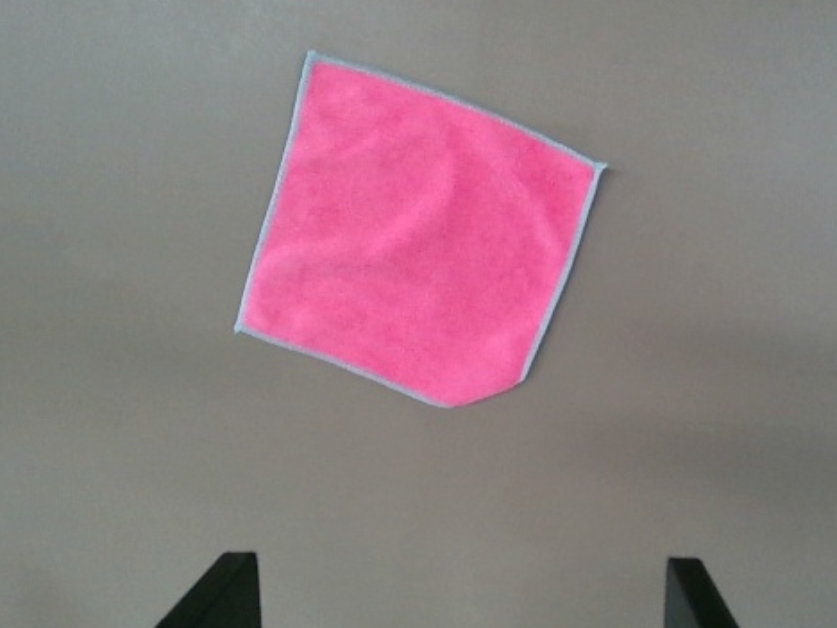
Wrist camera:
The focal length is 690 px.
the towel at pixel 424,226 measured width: 23.9 cm
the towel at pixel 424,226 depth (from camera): 54.7 cm
